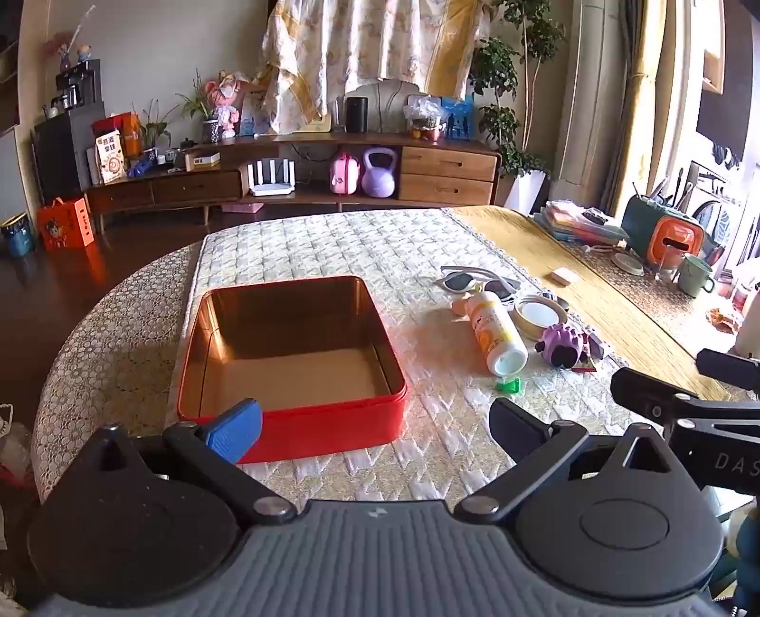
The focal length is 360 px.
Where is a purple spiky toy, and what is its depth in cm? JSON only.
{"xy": [560, 345], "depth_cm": 35.4}
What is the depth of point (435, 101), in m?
1.65
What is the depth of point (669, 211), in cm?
56.2
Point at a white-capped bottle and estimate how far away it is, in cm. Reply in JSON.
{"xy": [499, 341], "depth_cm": 34.8}
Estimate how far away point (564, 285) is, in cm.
53.4
